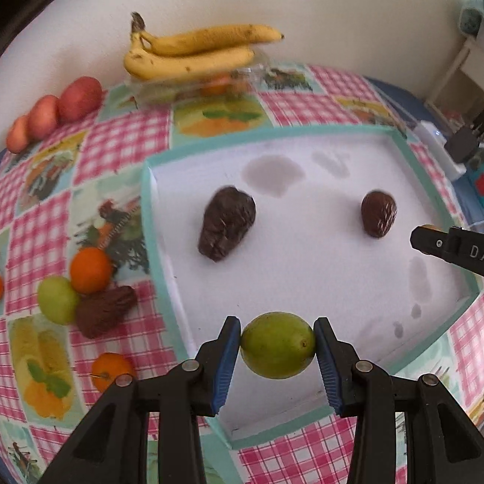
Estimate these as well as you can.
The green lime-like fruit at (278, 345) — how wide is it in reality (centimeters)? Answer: Around 3.5 centimeters across.
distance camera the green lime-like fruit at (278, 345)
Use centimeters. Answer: The camera is 9.5 centimeters from the green lime-like fruit at (278, 345).
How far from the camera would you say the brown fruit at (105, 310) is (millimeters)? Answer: About 123 millimeters from the camera.
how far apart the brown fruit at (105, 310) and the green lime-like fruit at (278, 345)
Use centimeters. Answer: Just about 12.1 centimeters.
